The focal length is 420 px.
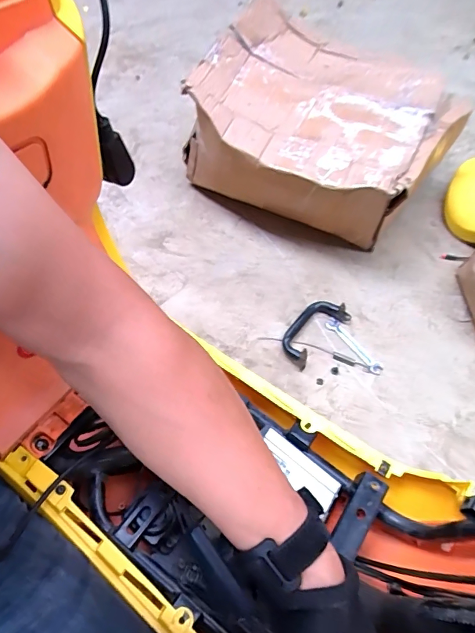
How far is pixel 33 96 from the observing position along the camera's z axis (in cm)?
26.5

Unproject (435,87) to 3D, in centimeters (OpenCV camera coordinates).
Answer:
(36.8, -42.5, 82.7)

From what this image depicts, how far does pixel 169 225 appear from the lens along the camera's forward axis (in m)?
0.916

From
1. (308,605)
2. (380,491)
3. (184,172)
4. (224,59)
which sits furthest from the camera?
(184,172)

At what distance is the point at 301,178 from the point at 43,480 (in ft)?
2.011

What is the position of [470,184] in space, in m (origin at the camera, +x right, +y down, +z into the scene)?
(0.488, -0.275, 0.925)

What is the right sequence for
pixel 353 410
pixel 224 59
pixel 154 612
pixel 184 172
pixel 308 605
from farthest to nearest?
pixel 184 172 → pixel 224 59 → pixel 353 410 → pixel 154 612 → pixel 308 605

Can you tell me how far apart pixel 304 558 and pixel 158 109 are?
1.096 m

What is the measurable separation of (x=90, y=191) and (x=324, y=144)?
54.6 cm

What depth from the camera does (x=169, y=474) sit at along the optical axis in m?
0.262

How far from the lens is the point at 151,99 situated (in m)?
1.106

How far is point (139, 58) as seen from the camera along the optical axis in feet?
3.877

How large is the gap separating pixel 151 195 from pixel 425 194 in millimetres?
616

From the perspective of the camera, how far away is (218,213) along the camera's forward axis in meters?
0.934

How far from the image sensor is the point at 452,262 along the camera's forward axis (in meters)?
0.898

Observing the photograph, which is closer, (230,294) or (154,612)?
(154,612)

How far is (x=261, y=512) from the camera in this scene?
10.16 inches

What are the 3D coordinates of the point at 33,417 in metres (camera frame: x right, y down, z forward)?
(-0.212, 0.105, 0.426)

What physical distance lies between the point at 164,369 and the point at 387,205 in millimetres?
619

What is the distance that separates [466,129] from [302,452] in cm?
103.3

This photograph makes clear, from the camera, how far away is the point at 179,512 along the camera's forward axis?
425 millimetres

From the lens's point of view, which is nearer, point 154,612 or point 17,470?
point 154,612
